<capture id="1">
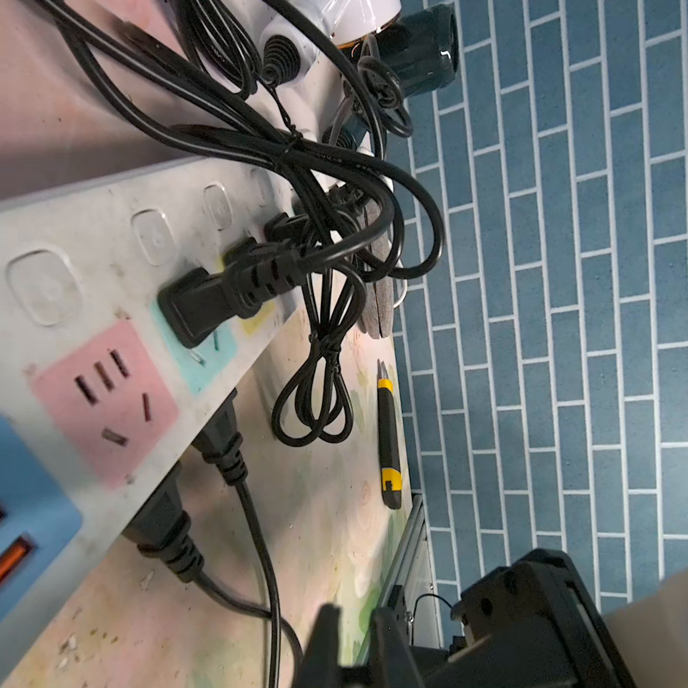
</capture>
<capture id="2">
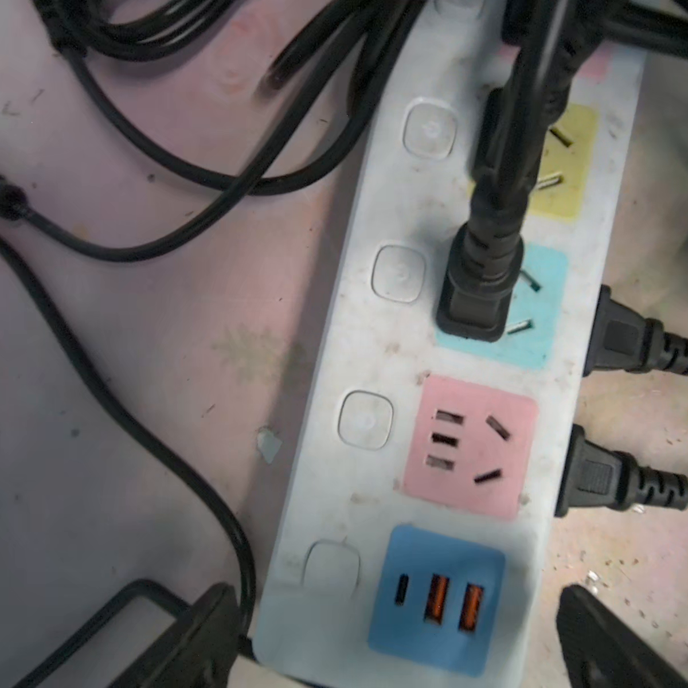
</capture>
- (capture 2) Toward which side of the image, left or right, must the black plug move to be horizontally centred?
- Left
